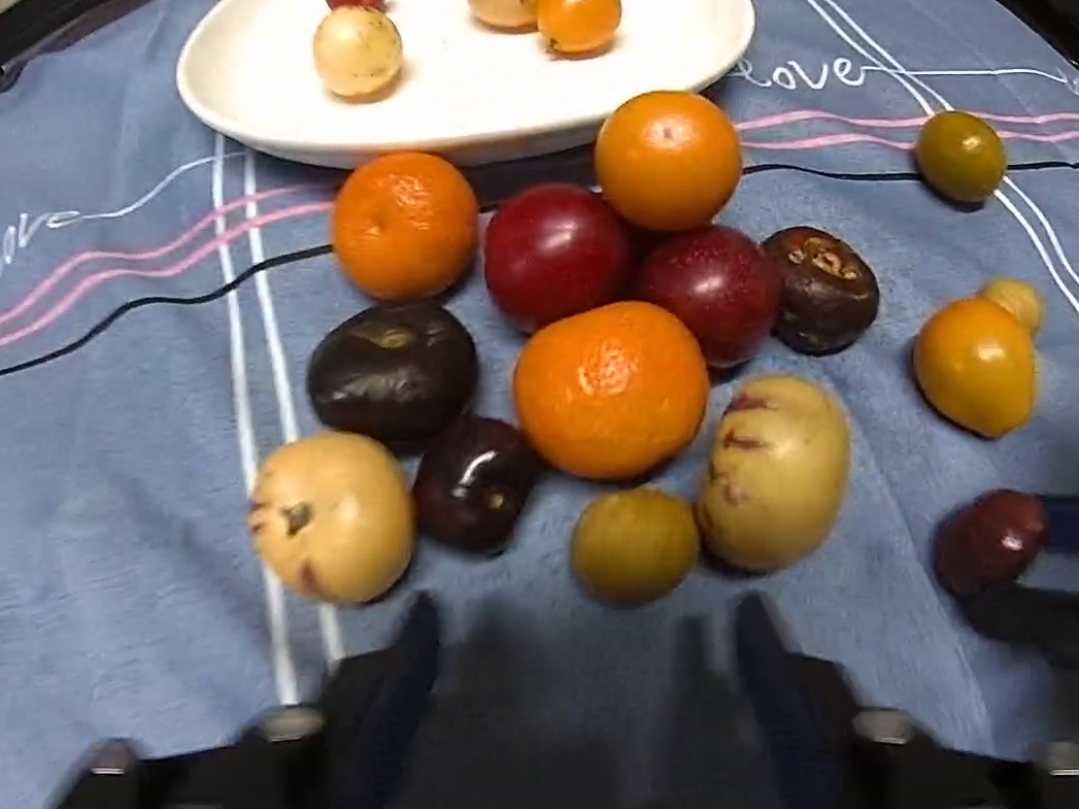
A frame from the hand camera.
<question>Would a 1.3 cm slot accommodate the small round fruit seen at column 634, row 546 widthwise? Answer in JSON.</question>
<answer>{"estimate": false}</answer>
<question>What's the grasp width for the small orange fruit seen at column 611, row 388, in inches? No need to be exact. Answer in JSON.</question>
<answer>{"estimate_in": 2}</answer>
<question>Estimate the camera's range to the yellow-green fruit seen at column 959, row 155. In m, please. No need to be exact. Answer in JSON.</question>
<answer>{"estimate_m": 0.20}</answer>
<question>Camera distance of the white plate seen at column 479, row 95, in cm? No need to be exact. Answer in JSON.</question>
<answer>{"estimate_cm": 22}</answer>
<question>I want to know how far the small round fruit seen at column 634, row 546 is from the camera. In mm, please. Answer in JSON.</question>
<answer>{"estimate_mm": 135}</answer>
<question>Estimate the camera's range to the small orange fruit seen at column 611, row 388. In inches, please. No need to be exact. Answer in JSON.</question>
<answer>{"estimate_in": 5}</answer>
